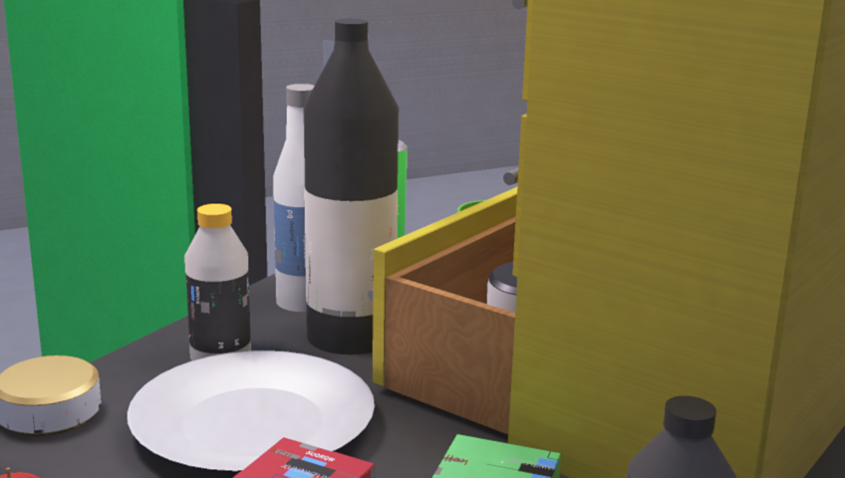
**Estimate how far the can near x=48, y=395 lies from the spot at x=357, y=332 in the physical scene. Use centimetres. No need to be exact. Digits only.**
29

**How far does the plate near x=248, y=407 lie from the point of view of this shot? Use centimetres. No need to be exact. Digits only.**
95

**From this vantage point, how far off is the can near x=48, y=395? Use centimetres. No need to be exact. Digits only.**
90

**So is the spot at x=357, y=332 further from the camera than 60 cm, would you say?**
yes

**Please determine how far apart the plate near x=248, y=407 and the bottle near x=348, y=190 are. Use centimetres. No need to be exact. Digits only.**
21

